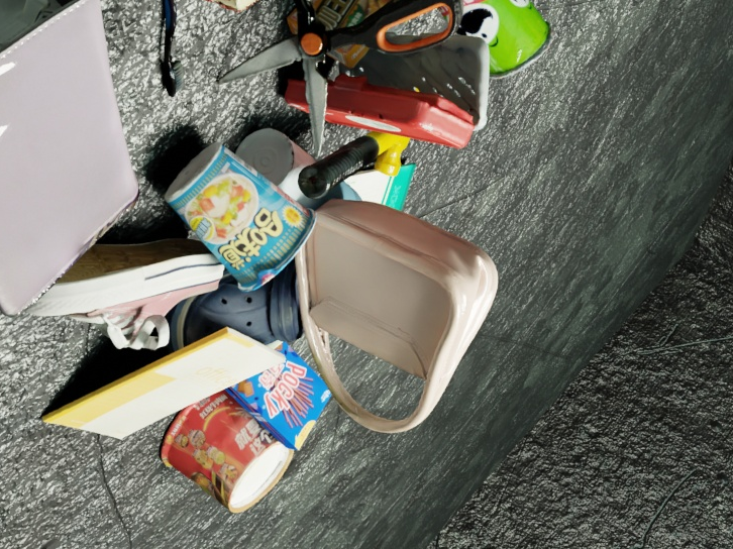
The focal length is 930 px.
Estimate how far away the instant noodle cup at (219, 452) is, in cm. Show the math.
Edges: (176, 414), (269, 492)
True size parallel to the image plane ~ 14.6 cm
Size in pixels = sqrt((269 - 176)**2 + (492 - 414)**2) = 121 px
Distance from the camera = focal length * true size / size in pixels = 930 * 14.6 / 121 = 112.2 cm
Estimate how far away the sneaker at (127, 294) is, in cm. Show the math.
Edges: (48, 290), (215, 289)
True size parallel to the image plane ~ 14.4 cm
Size in pixels = sqrt((215 - 48)**2 + (290 - 289)**2) = 167 px
Distance from the camera = focal length * true size / size in pixels = 930 * 14.4 / 167 = 80.2 cm
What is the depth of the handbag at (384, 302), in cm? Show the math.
Edges: (443, 229), (354, 421)
True size parallel to the image plane ~ 21.0 cm
Size in pixels = sqrt((443 - 354)**2 + (421 - 229)**2) = 212 px
Distance from the camera = focal length * true size / size in pixels = 930 * 21.0 / 212 = 92.1 cm
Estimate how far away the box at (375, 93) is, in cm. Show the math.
Edges: (280, 90), (488, 90)
True size parallel to the image plane ~ 18.7 cm
Size in pixels = 488 - 280 = 208 px
Distance from the camera = focal length * true size / size in pixels = 930 * 18.7 / 208 = 83.6 cm
